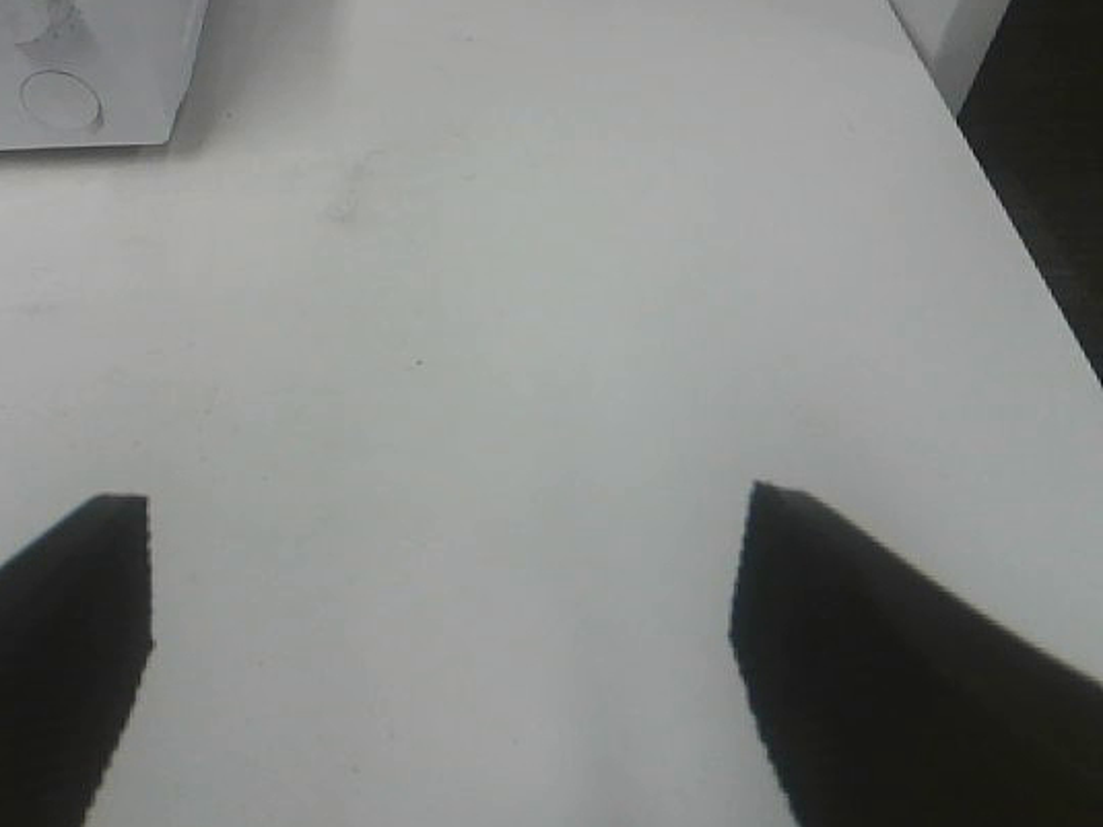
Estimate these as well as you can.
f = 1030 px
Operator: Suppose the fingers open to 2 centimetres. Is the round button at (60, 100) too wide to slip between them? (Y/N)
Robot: Y
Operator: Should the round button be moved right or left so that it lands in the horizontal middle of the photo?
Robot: right
